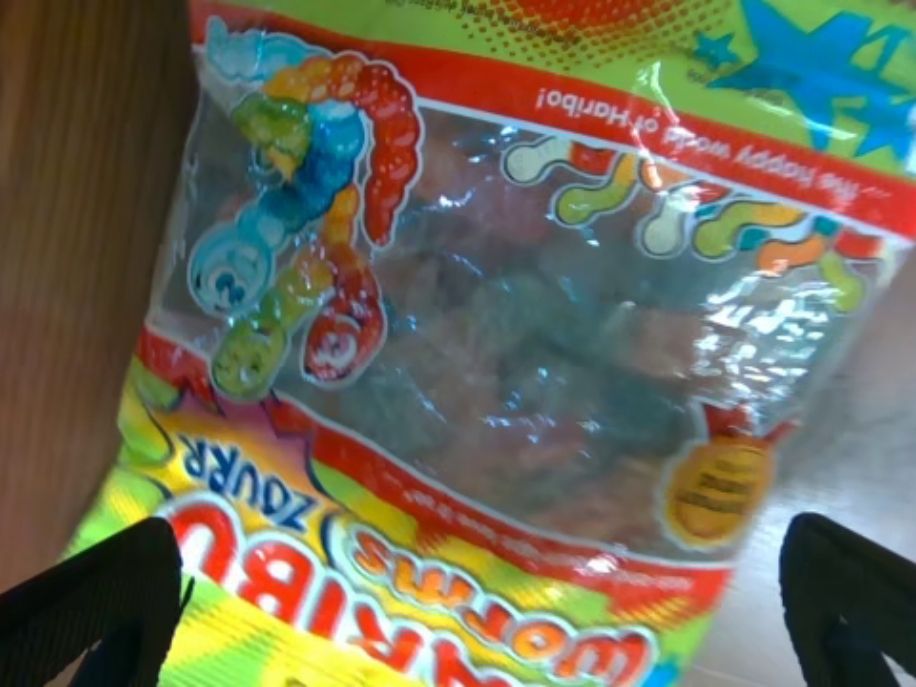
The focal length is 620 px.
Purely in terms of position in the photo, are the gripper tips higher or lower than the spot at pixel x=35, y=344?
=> lower
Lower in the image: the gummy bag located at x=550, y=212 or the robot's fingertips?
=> the robot's fingertips
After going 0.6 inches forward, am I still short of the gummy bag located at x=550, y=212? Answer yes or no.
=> yes
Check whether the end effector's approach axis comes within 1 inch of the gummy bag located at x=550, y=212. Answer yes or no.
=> no
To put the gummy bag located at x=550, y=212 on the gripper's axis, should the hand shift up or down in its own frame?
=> up
